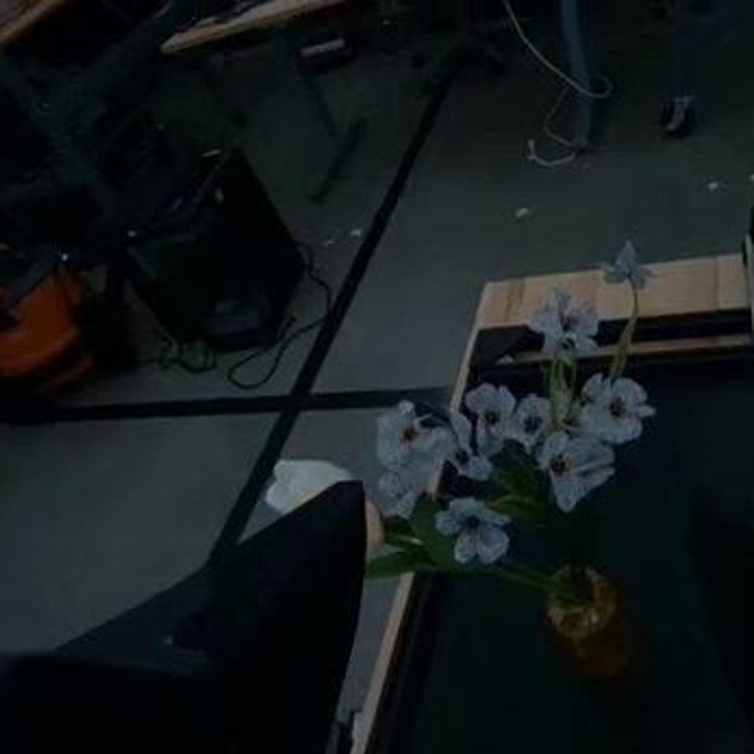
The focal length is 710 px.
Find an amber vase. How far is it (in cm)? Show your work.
Position in the image: (589, 631)
Edge pixels: (554, 639), (621, 614)
Apparent size = sqrt((621 - 554)^2 + (639 - 614)^2) = 72 px
Real size: about 5.1 cm
Distance = focal length * real size / apparent size = 710 * 5.1 / 72 = 50.3 cm
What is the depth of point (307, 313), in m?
2.553
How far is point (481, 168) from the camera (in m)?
2.877
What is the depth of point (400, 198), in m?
2.910
